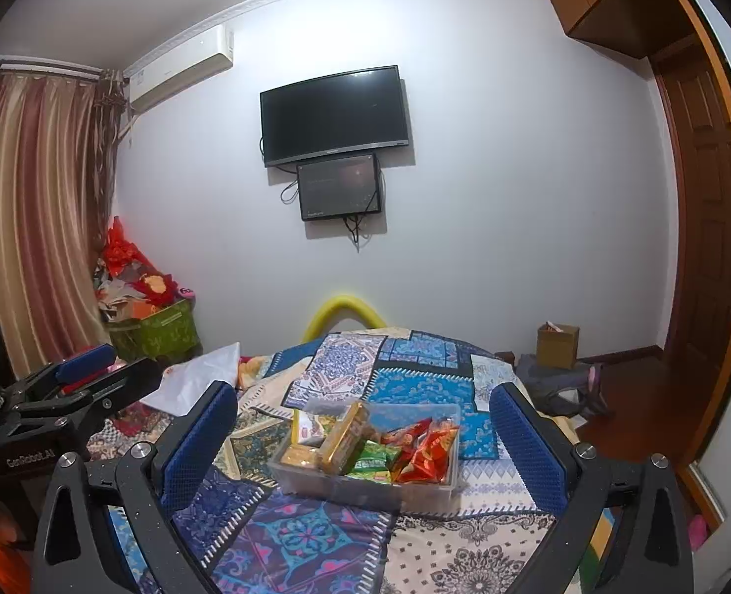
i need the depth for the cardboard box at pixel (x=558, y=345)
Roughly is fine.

117 cm

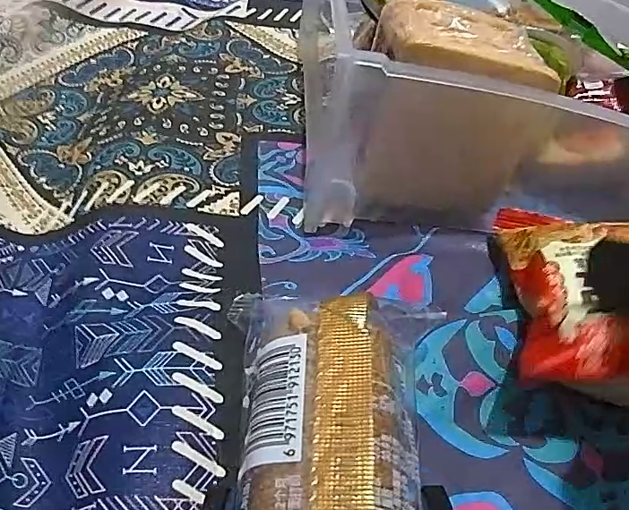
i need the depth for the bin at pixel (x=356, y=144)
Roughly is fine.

18 cm

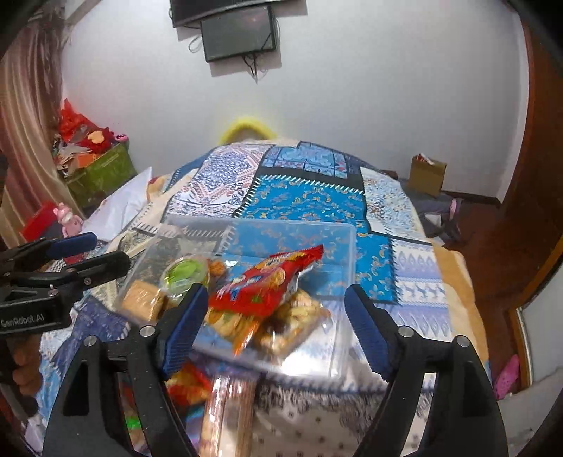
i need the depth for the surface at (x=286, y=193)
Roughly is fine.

41 cm

